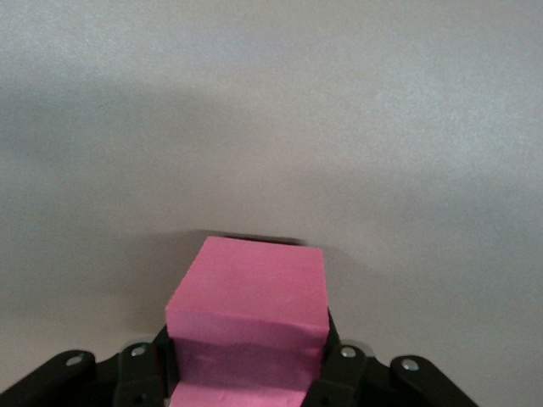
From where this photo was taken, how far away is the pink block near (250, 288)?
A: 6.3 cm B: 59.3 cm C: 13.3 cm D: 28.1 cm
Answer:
C
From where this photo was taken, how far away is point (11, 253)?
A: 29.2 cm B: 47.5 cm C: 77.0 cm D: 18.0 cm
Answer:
D
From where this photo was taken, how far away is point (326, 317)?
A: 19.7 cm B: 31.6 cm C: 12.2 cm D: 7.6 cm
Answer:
C
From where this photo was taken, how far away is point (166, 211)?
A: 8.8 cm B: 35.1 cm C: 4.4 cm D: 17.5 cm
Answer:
D
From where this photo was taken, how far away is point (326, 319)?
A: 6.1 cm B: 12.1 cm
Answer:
B
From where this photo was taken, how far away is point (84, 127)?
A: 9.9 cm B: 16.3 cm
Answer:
B
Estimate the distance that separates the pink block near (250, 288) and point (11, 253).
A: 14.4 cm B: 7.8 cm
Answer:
A
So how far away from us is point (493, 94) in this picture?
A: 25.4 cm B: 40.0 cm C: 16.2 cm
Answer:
C
